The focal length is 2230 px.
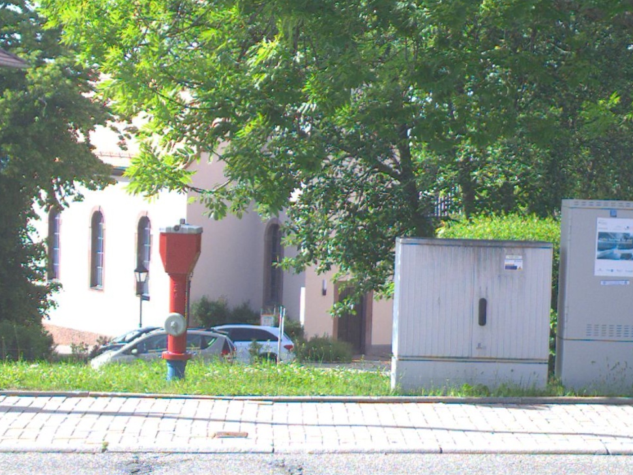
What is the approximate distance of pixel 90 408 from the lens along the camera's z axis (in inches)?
591

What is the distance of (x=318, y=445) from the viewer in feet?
44.5

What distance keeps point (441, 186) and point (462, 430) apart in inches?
537

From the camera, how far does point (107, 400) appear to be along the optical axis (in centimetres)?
1536

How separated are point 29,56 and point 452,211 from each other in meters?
51.9

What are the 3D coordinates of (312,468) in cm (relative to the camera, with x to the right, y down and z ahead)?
(-2, 132, 1287)

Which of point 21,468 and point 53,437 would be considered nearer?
point 21,468

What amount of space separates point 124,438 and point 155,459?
26.9 inches

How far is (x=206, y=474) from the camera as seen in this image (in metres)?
12.6

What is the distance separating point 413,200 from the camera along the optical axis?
2833 cm

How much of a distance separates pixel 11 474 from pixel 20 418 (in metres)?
2.20

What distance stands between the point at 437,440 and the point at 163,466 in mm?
1863

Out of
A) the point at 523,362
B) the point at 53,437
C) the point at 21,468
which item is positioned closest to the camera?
the point at 21,468

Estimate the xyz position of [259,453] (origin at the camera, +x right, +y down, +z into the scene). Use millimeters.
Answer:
(-343, 1278, 13336)

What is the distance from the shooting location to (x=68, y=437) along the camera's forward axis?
13825 mm

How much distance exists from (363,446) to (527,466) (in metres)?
1.08

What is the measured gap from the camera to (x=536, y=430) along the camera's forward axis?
47.2 feet

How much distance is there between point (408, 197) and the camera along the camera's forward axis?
28.4 m

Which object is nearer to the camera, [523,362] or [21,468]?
[21,468]

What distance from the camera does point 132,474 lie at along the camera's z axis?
12.5m

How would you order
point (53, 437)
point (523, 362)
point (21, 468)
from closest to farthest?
point (21, 468)
point (53, 437)
point (523, 362)

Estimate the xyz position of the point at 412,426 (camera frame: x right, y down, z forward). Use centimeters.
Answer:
(62, 121, 1443)
